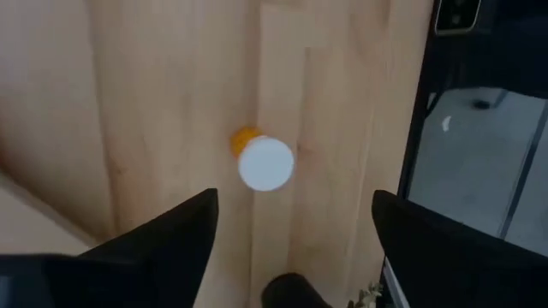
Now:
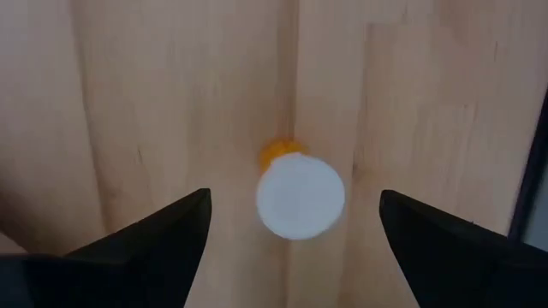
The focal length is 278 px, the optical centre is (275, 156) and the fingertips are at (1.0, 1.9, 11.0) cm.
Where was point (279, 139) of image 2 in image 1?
[246, 127]
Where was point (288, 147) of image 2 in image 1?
[252, 133]
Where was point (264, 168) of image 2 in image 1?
[237, 147]
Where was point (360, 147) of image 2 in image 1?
[302, 133]
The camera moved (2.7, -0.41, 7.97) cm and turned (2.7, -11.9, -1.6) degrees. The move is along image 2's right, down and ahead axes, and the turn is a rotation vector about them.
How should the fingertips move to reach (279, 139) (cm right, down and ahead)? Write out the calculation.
In image 1: (246, 127)
Lens distortion: small
Without the rotation = (246, 127) rotated by (-2.7, 11.9, 1.6) degrees = (305, 140)
Shift in x = 305 − 279 = 26 px
Pixels from centre = 305 − 275 = 30 px
Depth = (focal length × move right − pixels from centre × move ahead) / shift = (278 × 2.7 − 30 × 7.97) / 26 = (750.6 − 239.1) / 26 = 511.5 / 26 = 19.7 cm
Right of the camera = (x − centre x) × depth / focal length = (279 − 275) × 19.7 / 278 = 0.3 cm
Down from the camera = (y − centre y) × depth / focal length = (139 − 156) × 19.7 / 278 = -1.2 cm
Offset = (right, down, depth) − fingertips = (0.3, -1.2, 19.7) − (1.0, 1.9, 11.0) = (-0.7, -3.1, 8.7) cm
If I closed now, would that point be between the fingertips? no
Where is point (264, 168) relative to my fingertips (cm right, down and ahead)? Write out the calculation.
In image 1: (237, 147)
Lens distortion: small
Without the rotation = (237, 147) rotated by (-2.7, 11.9, 1.6) degrees = (295, 160)
Shift in x = 295 − 264 = 31 px
Pixels from centre = 295 − 275 = 20 px
Depth = (focal length × move right − pixels from centre × move ahead) / shift = (278 × 2.7 − 20 × 7.97) / 31 = (750.6 − 159.4) / 31 = 591.2 / 31 = 19.1 cm
Right of the camera = (x − centre x) × depth / focal length = (264 − 275) × 19.1 / 278 = -0.8 cm
Down from the camera = (y − centre y) × depth / focal length = (168 − 156) × 19.1 / 278 = 0.8 cm
Offset = (right, down, depth) − fingertips = (-0.8, 0.8, 19.1) − (1.0, 1.9, 11.0) = (-1.8, -1.1, 8.1) cm
If I closed now, would that point be between the fingertips? no
